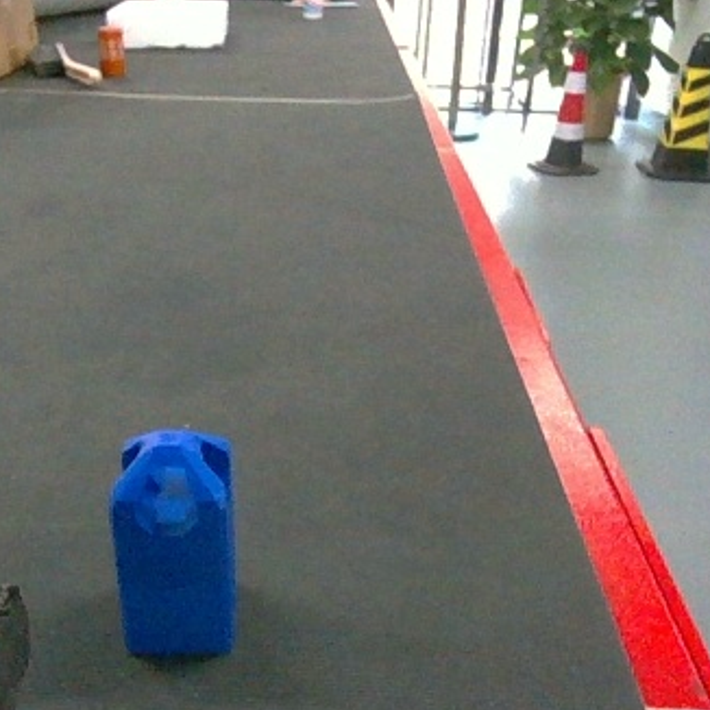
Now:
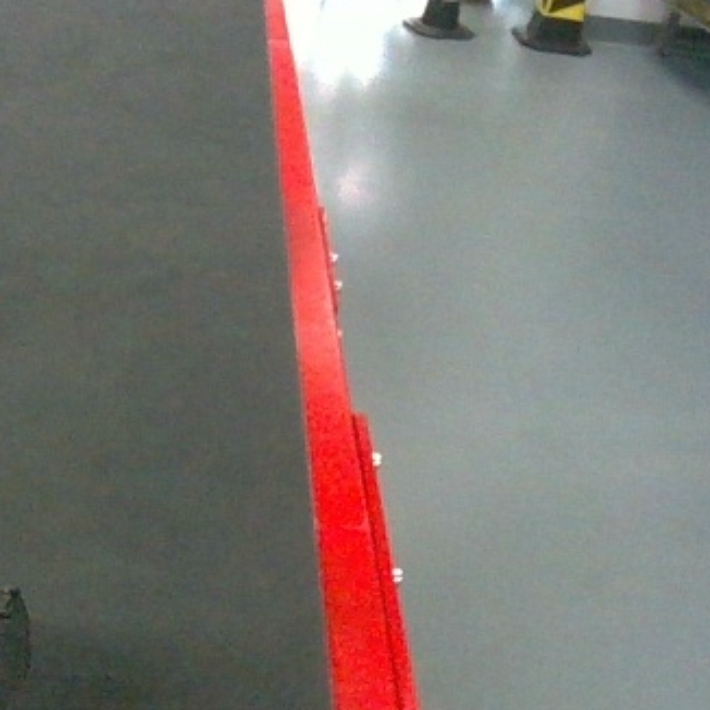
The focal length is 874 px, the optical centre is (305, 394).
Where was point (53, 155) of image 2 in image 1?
[262, 239]
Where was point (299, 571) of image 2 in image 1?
[568, 550]
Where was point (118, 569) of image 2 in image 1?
[392, 546]
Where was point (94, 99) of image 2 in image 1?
[289, 197]
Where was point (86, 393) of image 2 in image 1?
[330, 412]
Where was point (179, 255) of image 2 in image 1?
[392, 309]
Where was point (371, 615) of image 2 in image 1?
[651, 586]
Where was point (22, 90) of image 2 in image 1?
[225, 193]
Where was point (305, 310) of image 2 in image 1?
[520, 348]
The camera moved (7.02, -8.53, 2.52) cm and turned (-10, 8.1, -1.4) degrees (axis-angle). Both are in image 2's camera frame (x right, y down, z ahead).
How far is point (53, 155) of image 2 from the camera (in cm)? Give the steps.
Match in image 1: (262, 239)
Lens distortion: small
Without the rotation = (262, 239) rotated by (10, -8.1, 1.4) degrees = (137, 68)
Shift in y = 68 − 155 = -87 px
Pixels from centre = 68 − 394 = -326 px
Depth = (focal length × move down − pixels from centre × move ahead) ÷ shift = (874 × (-8.53) − (-326) × 2.52) ÷ (-87) = (-7455.22 − (-821.52)) ÷ (-87) = -6633.7 ÷ (-87) = 76.2 cm
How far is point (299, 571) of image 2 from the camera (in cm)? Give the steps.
Match in image 1: (568, 550)
Lens distortion: small
Without the rotation = (568, 550) rotated by (10, -8.1, 1.4) degrees = (433, 398)
Shift in y = 398 − 571 = -173 px
Pixels from centre = 398 − 394 = 4 px
Depth = (focal length × move down − pixels from centre × move ahead) ÷ shift = (874 × (-8.53) − 4 × 2.52) ÷ (-173) = (-7455.22 − 10.08) ÷ (-173) = -7465.3 ÷ (-173) = 43.2 cm
